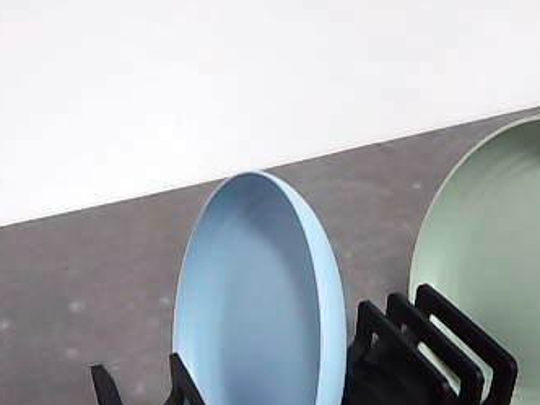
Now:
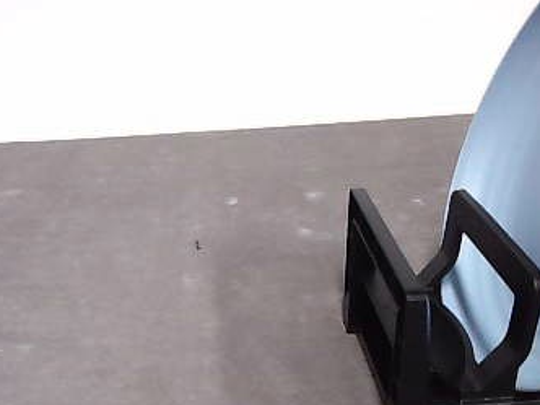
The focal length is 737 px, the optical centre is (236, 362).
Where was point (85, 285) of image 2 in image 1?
out of view
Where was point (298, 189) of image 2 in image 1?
[62, 301]
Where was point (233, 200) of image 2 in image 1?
[4, 324]
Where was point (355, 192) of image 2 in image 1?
[94, 365]
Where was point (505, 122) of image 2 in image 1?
[202, 282]
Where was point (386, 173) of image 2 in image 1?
[136, 269]
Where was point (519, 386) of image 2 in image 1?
out of view
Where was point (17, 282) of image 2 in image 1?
out of view
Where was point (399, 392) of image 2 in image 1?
out of view
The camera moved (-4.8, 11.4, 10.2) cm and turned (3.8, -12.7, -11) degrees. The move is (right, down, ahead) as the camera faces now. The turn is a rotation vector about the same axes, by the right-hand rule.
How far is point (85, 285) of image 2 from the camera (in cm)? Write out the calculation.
In image 1: out of view, so can't triangulate
Estimated depth: about 46.9 cm
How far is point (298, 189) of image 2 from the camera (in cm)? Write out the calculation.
In image 1: (62, 301)
Lens distortion: small
With the camera's turn undone = (62, 301) rotated by (-3.8, 12.7, 11) degrees = (238, 335)
Disparity in y = 335 - 189 = 146 px
Pixels from centre = 335 - 362 = -27 px
Depth = (focal length * move down - pixels from centre * move ahead) / disparity = (737 * 11.4 - (-27) * 10.2) / 146 = (8401.8 - (-275.4)) / 146 = 8677.2 / 146 = 59.4 cm
